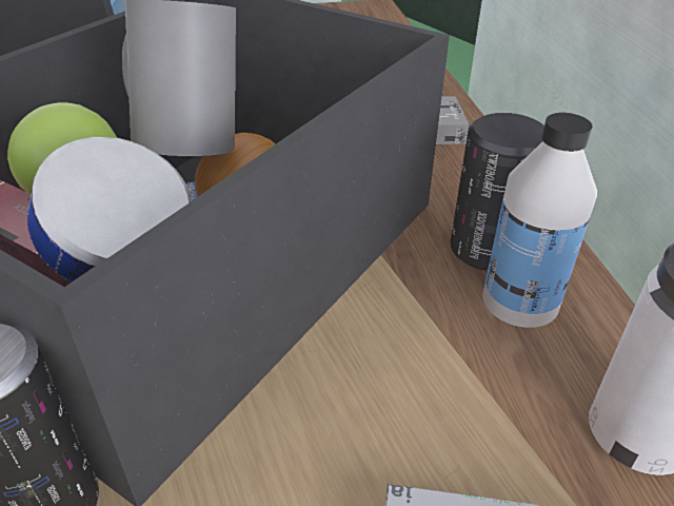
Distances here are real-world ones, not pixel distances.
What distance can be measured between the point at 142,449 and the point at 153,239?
0.13 metres

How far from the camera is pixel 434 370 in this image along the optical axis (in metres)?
0.46

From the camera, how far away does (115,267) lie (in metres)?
0.28

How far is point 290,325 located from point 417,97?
0.21 meters

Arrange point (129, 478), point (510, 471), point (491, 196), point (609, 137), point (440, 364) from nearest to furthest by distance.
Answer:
point (129, 478) < point (510, 471) < point (440, 364) < point (491, 196) < point (609, 137)

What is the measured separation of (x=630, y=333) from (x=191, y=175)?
452 mm

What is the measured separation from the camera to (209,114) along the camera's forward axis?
43.2cm

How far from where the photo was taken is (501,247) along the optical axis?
468 mm

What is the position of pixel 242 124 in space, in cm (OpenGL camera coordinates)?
(-10.5, 14.3, -69.5)

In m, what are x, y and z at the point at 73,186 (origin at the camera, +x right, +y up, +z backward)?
(-0.139, 0.035, -0.329)

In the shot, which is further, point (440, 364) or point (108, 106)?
point (108, 106)

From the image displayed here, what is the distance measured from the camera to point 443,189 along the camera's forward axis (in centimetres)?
64.3

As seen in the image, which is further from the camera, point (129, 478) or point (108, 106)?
point (108, 106)

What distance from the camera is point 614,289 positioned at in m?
0.53

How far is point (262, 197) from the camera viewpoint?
0.37 meters

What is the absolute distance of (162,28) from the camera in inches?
16.01

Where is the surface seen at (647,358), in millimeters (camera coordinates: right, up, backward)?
(173, -59, -348)

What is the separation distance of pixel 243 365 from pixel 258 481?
0.07m

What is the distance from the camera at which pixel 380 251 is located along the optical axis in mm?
556

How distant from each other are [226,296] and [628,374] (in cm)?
24.0

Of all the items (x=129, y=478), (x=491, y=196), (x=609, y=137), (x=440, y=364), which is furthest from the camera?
(x=609, y=137)

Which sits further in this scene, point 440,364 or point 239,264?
point 440,364

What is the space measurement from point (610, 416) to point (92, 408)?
30.5 centimetres
